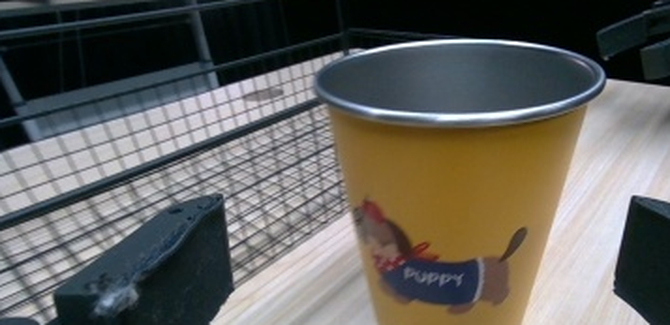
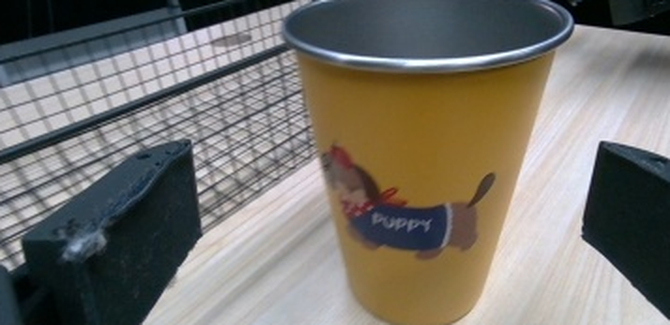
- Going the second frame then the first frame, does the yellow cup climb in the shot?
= no
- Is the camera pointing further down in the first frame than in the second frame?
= no
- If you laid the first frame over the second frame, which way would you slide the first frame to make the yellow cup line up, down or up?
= up
